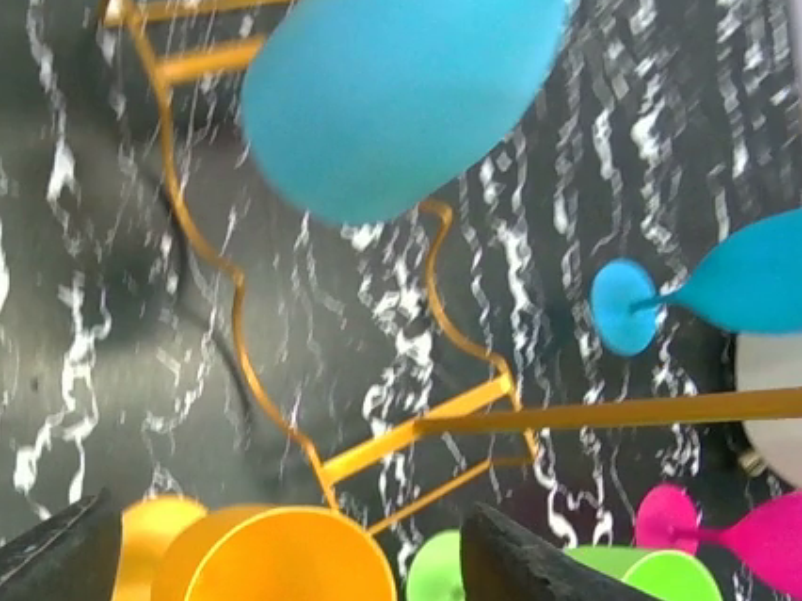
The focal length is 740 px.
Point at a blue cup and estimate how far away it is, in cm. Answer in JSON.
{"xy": [411, 57], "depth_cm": 20.1}
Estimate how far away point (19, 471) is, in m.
0.380
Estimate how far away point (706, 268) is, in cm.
49.7
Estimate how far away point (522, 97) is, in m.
0.214
